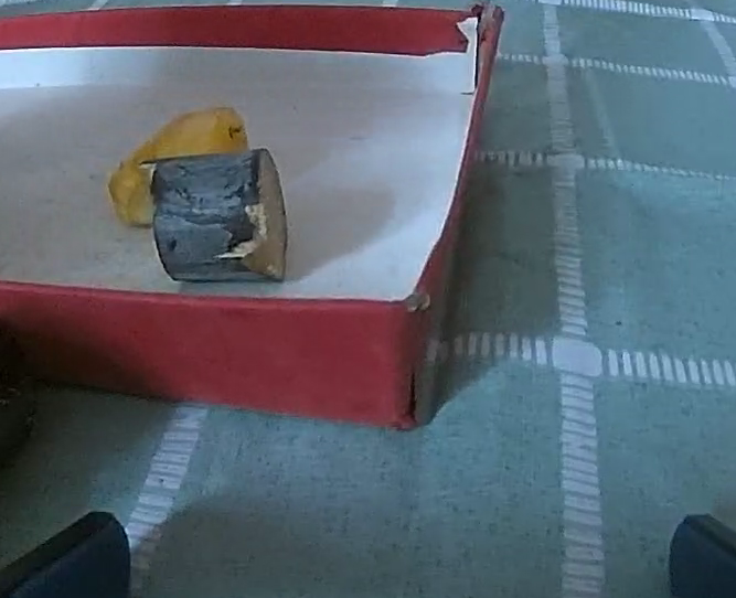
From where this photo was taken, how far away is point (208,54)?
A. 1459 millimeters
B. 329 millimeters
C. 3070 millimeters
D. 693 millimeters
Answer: B
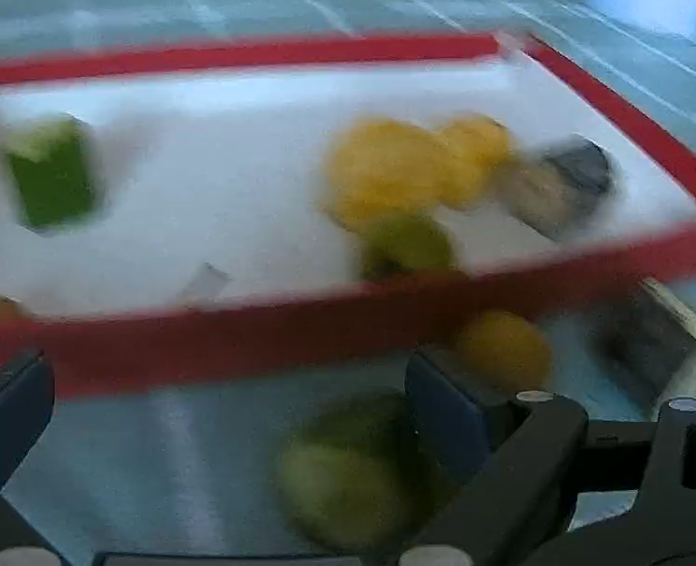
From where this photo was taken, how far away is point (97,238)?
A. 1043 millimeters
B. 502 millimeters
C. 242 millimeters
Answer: C
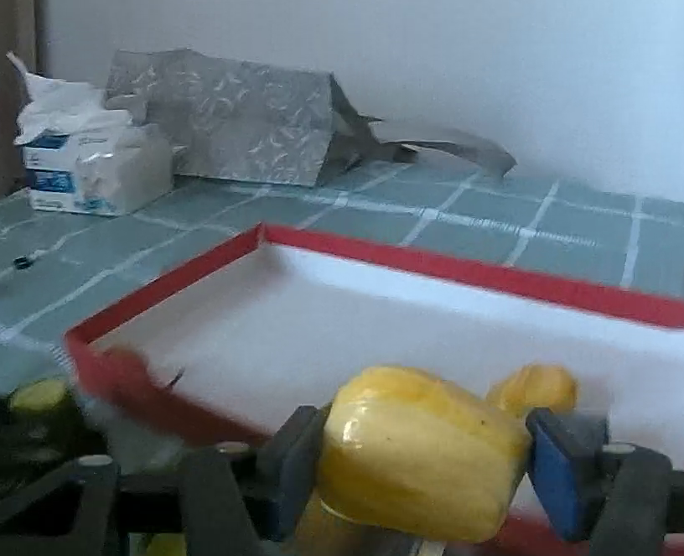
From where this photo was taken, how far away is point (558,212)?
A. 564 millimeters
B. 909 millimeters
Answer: A
